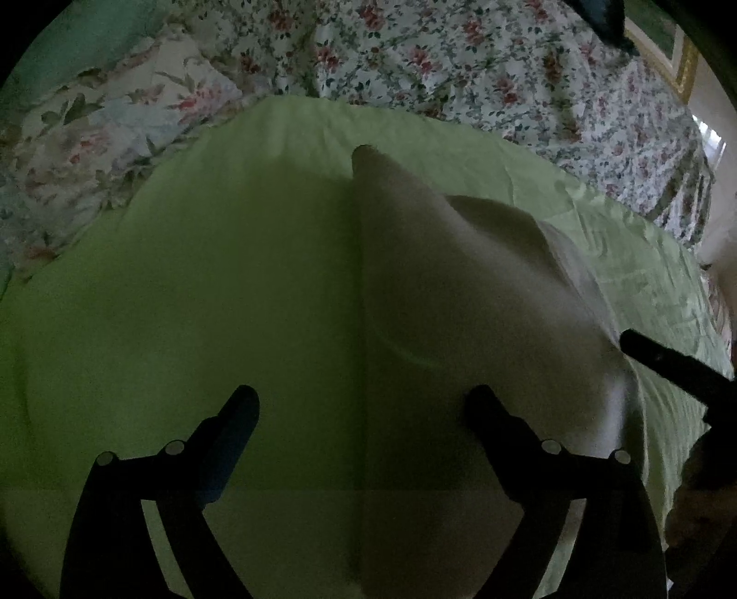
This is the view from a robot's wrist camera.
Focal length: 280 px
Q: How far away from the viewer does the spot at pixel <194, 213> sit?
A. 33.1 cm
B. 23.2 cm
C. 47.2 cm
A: B
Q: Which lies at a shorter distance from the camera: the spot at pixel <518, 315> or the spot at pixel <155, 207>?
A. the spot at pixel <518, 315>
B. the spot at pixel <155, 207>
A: A
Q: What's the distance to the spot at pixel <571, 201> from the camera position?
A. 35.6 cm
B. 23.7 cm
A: A
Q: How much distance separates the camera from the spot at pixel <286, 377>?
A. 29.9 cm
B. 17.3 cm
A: B
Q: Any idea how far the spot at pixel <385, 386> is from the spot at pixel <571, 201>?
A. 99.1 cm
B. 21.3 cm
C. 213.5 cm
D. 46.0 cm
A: D
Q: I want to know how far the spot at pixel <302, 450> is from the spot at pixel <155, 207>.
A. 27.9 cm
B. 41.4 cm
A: A
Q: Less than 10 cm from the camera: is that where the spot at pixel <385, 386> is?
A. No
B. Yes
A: A
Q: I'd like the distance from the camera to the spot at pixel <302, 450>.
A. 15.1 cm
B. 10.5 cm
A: A
